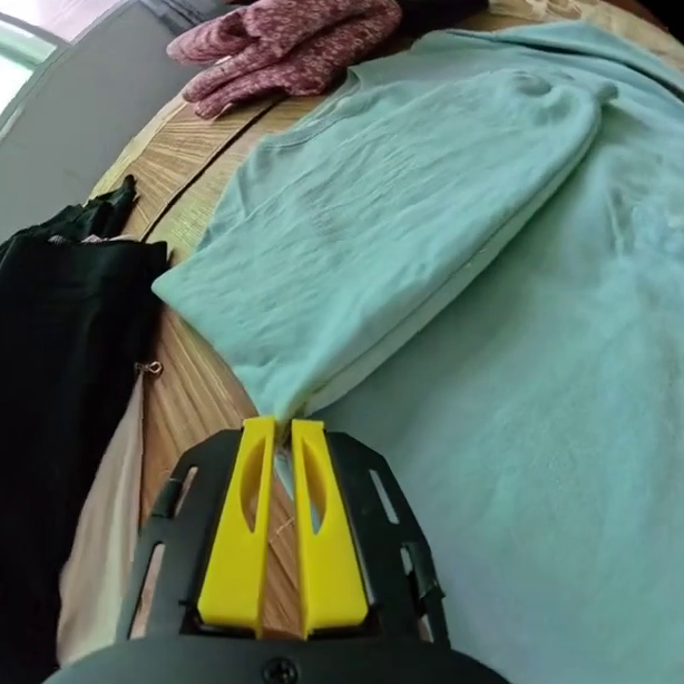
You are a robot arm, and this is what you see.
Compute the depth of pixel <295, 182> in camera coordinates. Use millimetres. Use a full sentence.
The distance between the lens and pixel <295, 182> is 351 mm.
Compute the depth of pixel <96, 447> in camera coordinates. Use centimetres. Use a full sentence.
The z-distance from the camera to pixel <96, 447> is 26.9 cm.
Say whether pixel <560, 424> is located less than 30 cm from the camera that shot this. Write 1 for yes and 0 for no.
1
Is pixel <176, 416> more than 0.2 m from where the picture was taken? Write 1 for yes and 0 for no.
1
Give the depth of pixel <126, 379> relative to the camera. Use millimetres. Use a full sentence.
The distance between the lens and pixel <126, 379> is 312 mm.
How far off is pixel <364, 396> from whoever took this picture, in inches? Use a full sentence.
Pixel <364, 396> lies at roughly 8.6 in from the camera.
